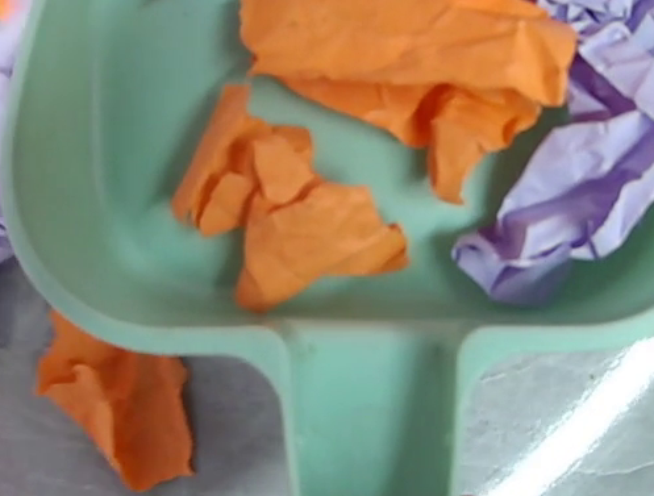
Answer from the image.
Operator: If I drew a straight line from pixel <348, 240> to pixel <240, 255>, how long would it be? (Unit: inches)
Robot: 0.9 in
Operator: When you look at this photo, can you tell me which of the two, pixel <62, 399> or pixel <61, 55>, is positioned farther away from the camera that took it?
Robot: pixel <62, 399>
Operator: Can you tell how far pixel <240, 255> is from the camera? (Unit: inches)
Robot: 4.1 in
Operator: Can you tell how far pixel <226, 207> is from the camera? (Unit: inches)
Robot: 3.9 in
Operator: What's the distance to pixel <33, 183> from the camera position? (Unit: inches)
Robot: 3.5 in
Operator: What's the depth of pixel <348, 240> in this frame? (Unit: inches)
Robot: 3.7 in
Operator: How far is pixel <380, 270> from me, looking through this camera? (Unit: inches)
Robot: 3.9 in
